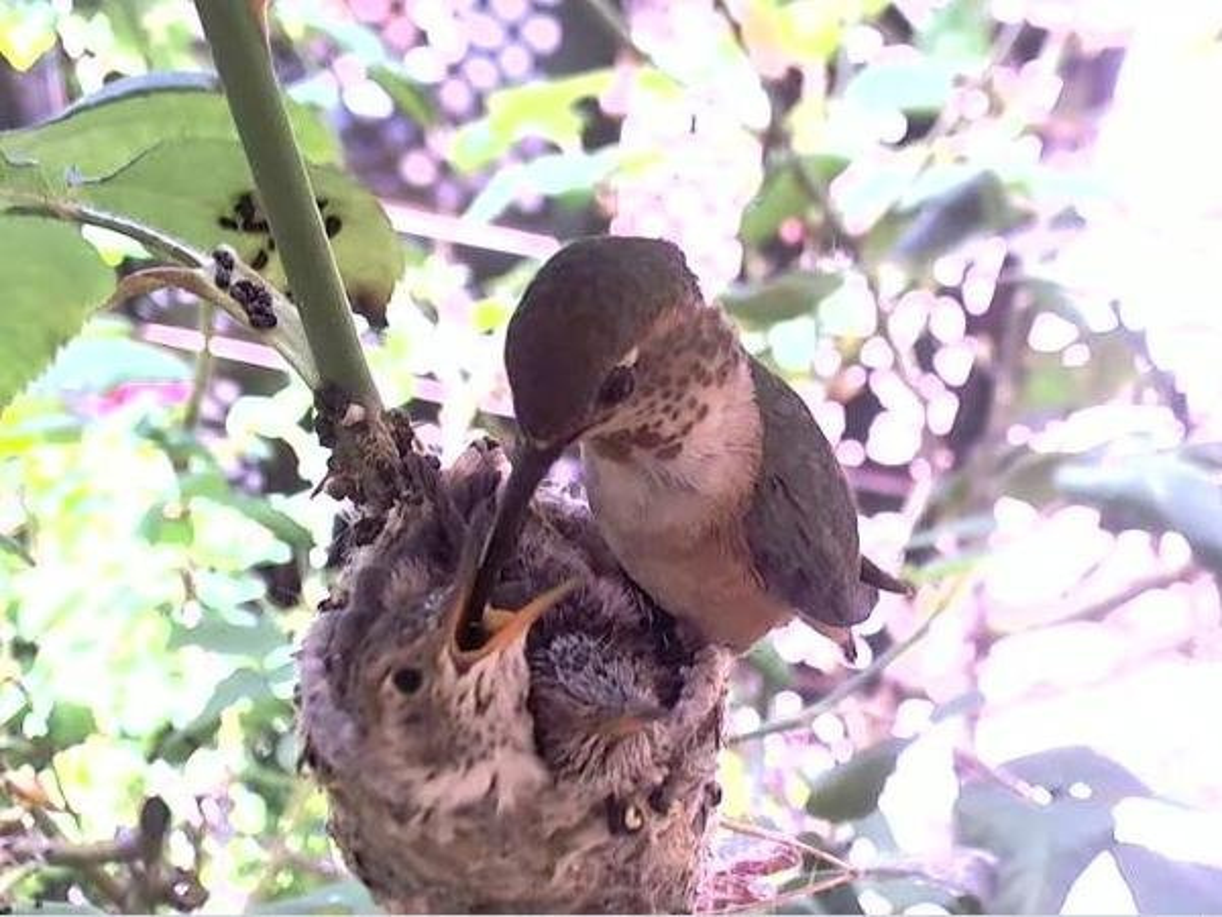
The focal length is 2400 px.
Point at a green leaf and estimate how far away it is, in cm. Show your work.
Location: (220, 202)
Edges: (86, 182), (400, 255)
Size in the image = √((400 − 86)² + (255 − 182)²) = 322 px
True size ≈ 2.9 cm
Distance = focal length × true size / size in the image = 2400 × 2.9 / 322 = 21.6 cm
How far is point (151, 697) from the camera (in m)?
0.31
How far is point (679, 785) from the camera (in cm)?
20.2
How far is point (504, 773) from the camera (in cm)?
19.5
